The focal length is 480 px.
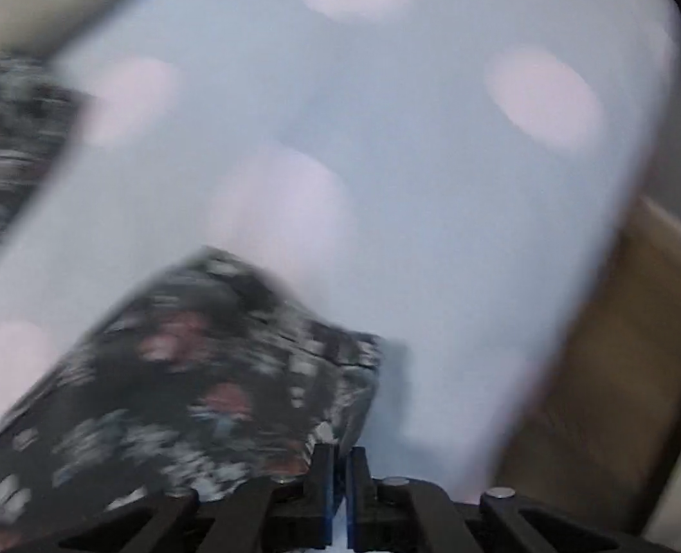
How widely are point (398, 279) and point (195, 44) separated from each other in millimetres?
210

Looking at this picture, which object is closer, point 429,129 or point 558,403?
point 429,129

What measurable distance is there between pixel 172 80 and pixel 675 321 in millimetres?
784

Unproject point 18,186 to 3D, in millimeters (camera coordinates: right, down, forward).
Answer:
(-190, -60, 235)

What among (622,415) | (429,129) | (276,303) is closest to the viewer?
(276,303)

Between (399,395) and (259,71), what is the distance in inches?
7.89

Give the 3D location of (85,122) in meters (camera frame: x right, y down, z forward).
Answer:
(-0.158, -0.102, 0.260)

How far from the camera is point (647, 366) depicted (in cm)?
62.8

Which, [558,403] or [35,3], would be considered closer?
[35,3]

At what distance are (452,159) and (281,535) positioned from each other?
0.20 m

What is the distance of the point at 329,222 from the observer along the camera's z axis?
221mm

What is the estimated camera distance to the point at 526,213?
220 mm

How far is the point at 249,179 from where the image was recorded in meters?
0.23

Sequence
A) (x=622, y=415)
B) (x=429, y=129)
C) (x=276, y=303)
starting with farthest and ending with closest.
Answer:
(x=622, y=415) → (x=429, y=129) → (x=276, y=303)

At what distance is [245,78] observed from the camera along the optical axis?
0.862 ft

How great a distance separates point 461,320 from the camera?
200 millimetres

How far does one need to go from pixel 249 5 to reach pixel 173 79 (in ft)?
0.27

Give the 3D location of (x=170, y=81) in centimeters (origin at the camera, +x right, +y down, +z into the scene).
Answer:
(-10.4, -12.3, 26.7)

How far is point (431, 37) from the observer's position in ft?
0.89

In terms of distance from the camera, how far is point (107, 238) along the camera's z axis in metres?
0.22

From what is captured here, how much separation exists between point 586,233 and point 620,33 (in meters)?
0.20

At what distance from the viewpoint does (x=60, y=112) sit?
0.858 ft
